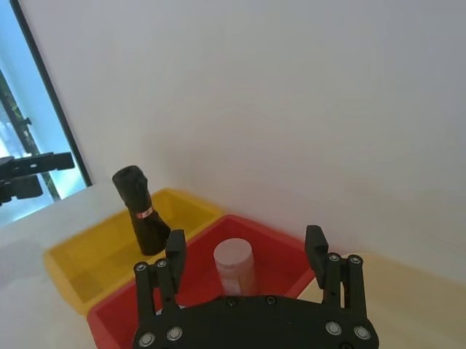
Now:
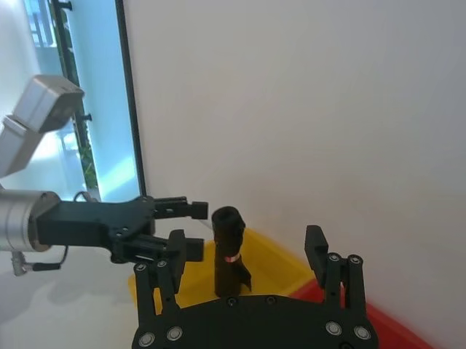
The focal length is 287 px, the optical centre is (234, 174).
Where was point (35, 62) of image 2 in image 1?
out of view
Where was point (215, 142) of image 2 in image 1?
[126, 112]
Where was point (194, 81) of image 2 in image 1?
[92, 56]
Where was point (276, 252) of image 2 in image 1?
[192, 203]
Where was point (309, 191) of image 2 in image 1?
[203, 136]
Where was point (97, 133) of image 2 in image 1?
[38, 133]
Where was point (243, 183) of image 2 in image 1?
[157, 146]
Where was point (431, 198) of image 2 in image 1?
[286, 112]
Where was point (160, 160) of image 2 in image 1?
[92, 145]
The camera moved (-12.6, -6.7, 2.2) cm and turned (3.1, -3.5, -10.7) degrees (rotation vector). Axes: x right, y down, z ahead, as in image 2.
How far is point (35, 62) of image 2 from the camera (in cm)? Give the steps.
Match in image 1: out of view, so can't triangulate
Estimated depth ≈ 182.2 cm
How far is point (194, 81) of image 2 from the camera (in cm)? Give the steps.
Match in image 1: (92, 56)
Lens distortion: small
Without the rotation = (92, 56) rotated by (-3.1, 3.5, 10.7) degrees = (137, 55)
Disparity in x = 137 - 194 = -57 px
Pixels from centre = 137 - 234 = -97 px
Depth = (focal length × move right - pixels from centre × move ahead) / disparity = (287 × (-12.6) - (-97) × 2.2) / (-57) = (-3616.2 - (-213.4)) / (-57) = -3402.8 / (-57) = 59.7 cm
